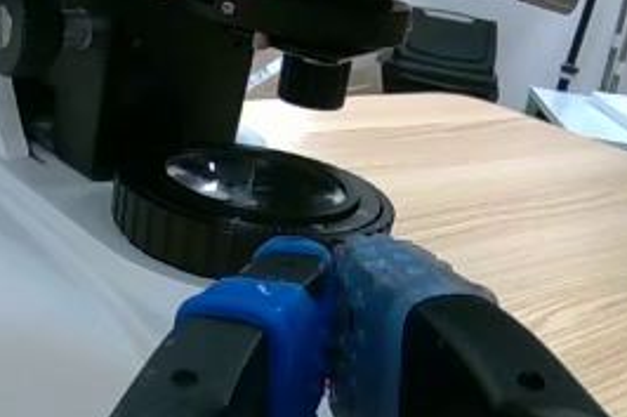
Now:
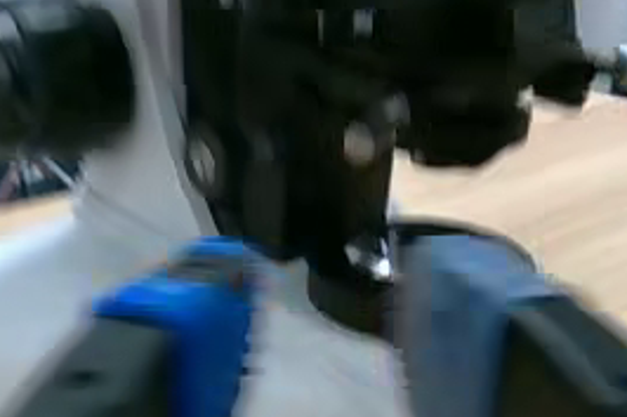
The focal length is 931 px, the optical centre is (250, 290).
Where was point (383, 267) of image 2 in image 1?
[209, 191]
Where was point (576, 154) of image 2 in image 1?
[473, 158]
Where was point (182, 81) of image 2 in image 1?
out of view
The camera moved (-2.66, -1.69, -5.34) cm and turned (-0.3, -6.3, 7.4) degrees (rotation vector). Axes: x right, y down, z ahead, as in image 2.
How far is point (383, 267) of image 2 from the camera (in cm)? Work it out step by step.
In image 1: (209, 191)
Lens distortion: small
Without the rotation = (209, 191) rotated by (0.3, 6.3, -7.4) degrees = (298, 186)
Parallax in x = 298 - 383 = -85 px
Pixels from centre = 298 - 250 = 48 px
Depth = (focal length * move right - pixels from centre * move ahead) / parallax = (931 * (-2.66) - 48 * (-5.34)) / (-85) = (-2476.46 - (-256.32)) / (-85) = -2220.14 / (-85) = 26.1 cm
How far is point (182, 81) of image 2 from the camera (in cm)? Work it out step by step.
In image 1: out of view, so can't triangulate
Depth ~ 28.2 cm
